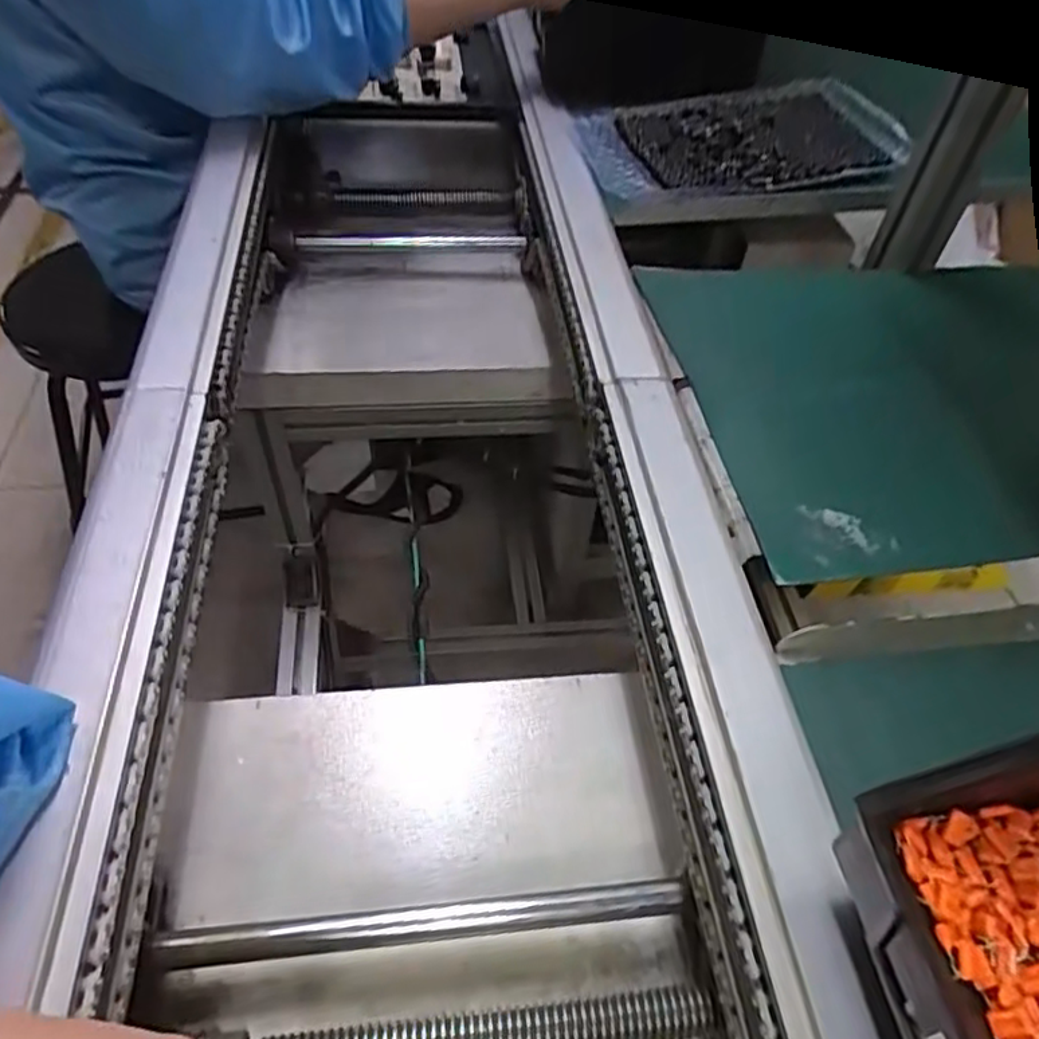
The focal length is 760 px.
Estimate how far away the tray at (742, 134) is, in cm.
62.1
